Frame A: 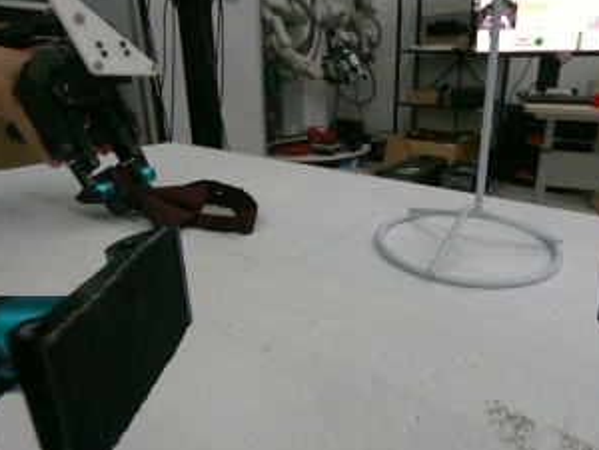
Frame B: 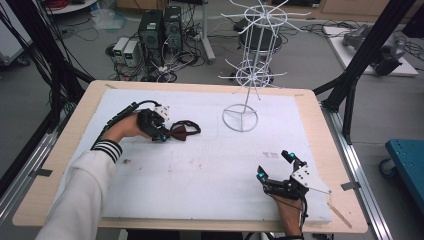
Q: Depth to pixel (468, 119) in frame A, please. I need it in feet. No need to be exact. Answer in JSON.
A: {"answer_ft": 10}
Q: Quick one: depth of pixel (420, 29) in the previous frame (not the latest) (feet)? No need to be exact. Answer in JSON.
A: {"answer_ft": 11}
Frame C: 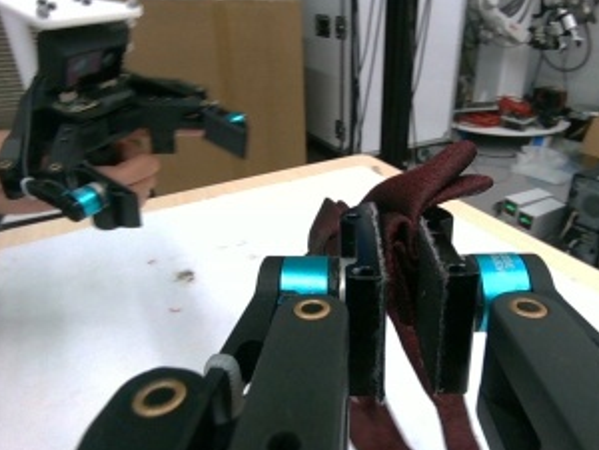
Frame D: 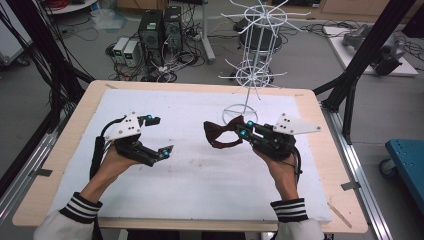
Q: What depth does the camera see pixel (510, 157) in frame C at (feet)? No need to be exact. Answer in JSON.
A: {"answer_ft": 9}
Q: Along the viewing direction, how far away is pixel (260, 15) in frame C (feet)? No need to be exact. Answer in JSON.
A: {"answer_ft": 6}
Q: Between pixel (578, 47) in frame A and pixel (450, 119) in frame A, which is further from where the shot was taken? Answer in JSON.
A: {"answer": "pixel (450, 119) in frame A"}
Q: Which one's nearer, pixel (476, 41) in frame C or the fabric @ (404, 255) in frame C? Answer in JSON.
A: {"answer": "fabric @ (404, 255) in frame C"}
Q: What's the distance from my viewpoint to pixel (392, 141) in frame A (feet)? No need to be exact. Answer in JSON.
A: {"answer_ft": 9}
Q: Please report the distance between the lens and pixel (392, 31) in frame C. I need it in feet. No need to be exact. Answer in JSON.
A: {"answer_ft": 4}
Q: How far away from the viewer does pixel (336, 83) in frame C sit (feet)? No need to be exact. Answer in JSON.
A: {"answer_ft": 8}
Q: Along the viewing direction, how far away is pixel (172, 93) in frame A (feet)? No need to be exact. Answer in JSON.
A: {"answer_ft": 5}
